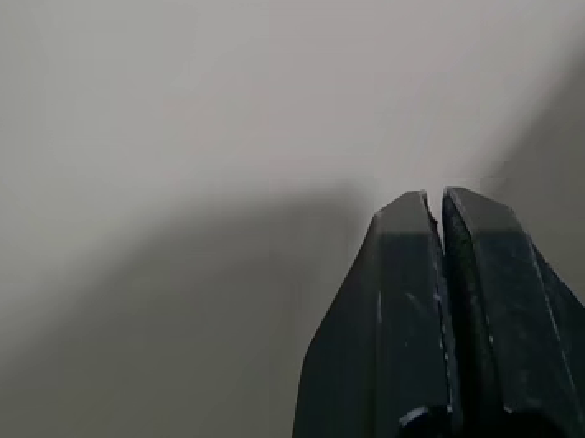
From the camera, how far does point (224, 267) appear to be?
0.10 metres

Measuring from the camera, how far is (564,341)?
0.06 m

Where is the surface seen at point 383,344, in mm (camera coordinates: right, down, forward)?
(9, 12, 64)

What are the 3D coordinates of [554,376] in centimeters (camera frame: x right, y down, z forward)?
(2.4, 1.5, 5.9)

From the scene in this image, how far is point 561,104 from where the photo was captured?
12.3 centimetres

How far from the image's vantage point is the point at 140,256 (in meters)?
0.10

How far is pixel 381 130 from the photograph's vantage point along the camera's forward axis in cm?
11.7

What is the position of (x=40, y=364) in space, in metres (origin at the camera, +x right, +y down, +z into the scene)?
(-0.035, 0.020, 0.099)

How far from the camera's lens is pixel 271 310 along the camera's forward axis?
0.340 feet

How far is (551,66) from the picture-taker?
0.13 m

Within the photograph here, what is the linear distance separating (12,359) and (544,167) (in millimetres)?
94

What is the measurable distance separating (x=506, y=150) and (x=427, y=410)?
0.240 ft

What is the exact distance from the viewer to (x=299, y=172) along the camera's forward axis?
0.11 m

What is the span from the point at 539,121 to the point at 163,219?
7.2cm

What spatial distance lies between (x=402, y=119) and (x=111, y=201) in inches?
2.06

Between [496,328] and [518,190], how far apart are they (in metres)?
0.06

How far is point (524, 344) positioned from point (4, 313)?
0.07m

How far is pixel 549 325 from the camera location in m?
0.06
